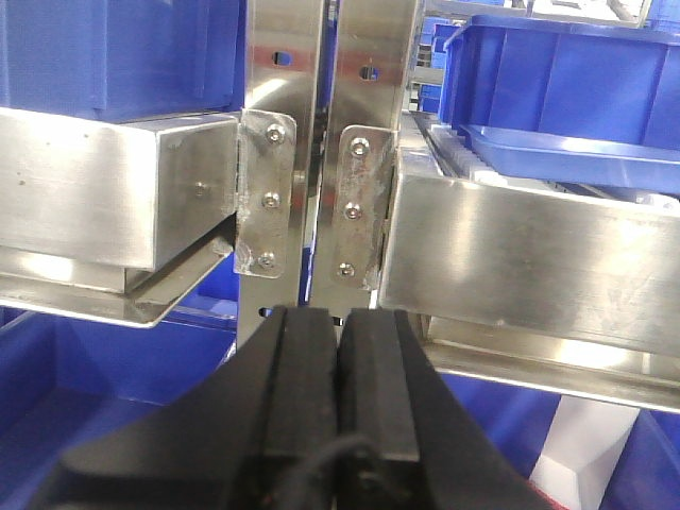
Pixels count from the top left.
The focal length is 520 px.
**how far away is the surface at column 597, row 120 from the camera in this shot
Reply in plain English.**
The picture puts the surface at column 597, row 120 at a depth of 0.693 metres.

**Calculate the distance from the surface at column 422, row 412 to the surface at column 394, row 417. Reply in plain English.**
The distance from the surface at column 422, row 412 to the surface at column 394, row 417 is 0.005 metres.

**How far away from the viewer does the surface at column 567, row 352 sit? Reply in plain English.**
The surface at column 567, row 352 lies at roughly 0.288 metres from the camera.

**How far from the camera would you say the surface at column 427, row 494 is? Reply in plain English.**
The camera sees the surface at column 427, row 494 at a depth of 0.062 metres.

**The surface at column 422, row 412 closer than 0.05 metres to the lens? Write 1 for yes and 0 for no.**
0

**The surface at column 394, row 417 vs the surface at column 560, row 269, which is nearer the lens? Reply in plain English.**
In the depth comparison of the surface at column 394, row 417 and the surface at column 560, row 269, the closer one is the surface at column 394, row 417.

**I'd like the distance from the camera to the surface at column 610, row 113. Reply in plain English.**
The depth of the surface at column 610, row 113 is 0.689 metres.

